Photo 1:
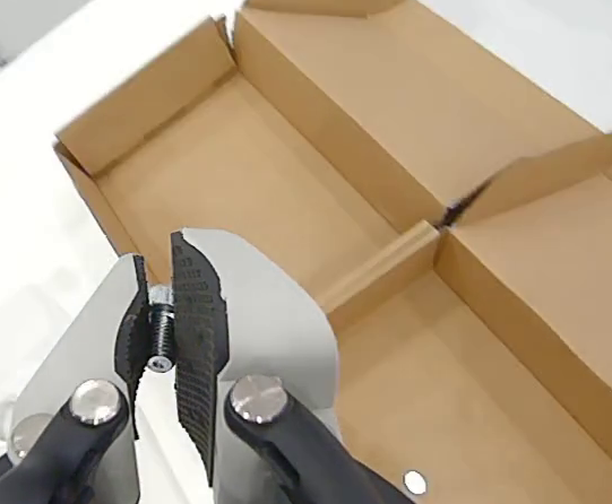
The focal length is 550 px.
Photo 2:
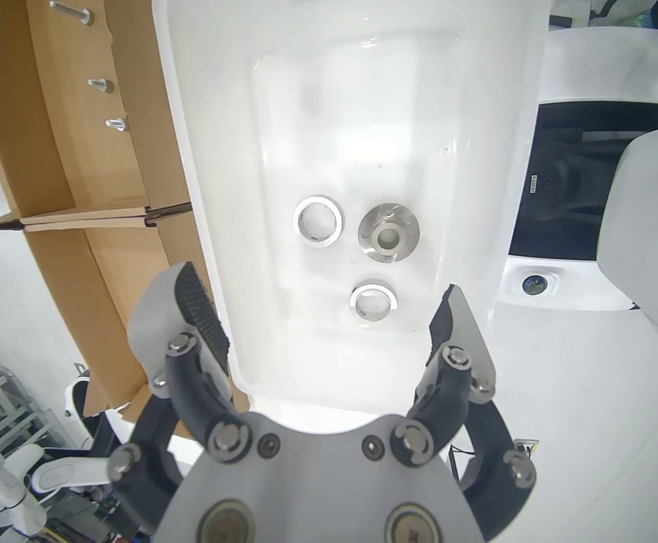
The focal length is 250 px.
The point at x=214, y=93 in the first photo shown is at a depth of 59.7 centimeters.
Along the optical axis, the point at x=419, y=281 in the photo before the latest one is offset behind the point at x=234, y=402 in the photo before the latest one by 39.0 centimeters.
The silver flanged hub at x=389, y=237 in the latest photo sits 21.8 centimeters from the camera.
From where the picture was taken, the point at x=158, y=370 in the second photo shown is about 8.0 centimeters away.
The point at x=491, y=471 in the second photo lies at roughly 6.3 centimeters from the camera.
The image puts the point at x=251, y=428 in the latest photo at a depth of 6.1 centimeters.
